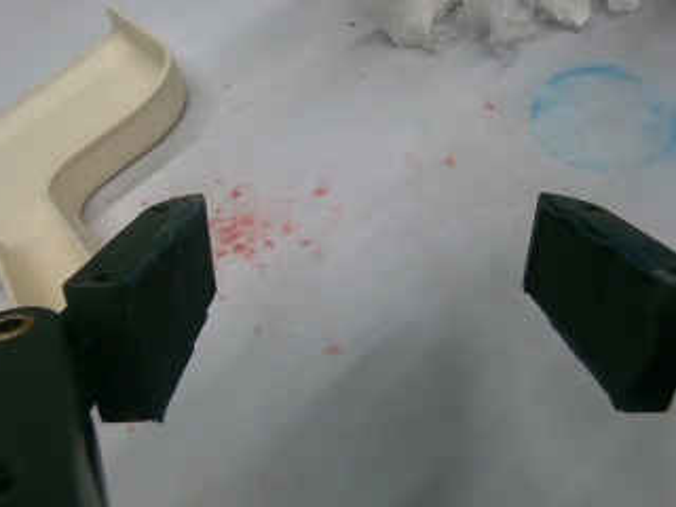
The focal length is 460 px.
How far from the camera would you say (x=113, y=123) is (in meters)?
0.177

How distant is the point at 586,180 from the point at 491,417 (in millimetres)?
79

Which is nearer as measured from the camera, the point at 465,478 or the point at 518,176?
the point at 465,478

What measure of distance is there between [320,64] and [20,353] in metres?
0.170

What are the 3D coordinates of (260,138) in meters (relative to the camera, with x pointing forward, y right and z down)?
(0.184, -0.031, -0.046)

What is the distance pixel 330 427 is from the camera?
0.120 m

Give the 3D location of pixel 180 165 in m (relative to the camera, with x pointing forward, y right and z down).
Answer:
(0.186, -0.063, -0.035)

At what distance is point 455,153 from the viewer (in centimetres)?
15.8

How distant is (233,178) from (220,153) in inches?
0.65

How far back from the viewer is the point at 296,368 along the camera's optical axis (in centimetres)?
13.1

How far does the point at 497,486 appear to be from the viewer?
105 millimetres

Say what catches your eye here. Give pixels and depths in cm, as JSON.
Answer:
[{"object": "white table", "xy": [406, 423], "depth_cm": 11.7}]

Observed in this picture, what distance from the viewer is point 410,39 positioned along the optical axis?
7.50 inches

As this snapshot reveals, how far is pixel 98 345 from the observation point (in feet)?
0.245

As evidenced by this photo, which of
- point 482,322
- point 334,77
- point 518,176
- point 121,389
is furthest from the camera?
point 334,77

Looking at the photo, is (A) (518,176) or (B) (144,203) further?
(B) (144,203)

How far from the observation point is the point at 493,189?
14.7cm

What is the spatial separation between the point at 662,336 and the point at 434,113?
0.399 feet
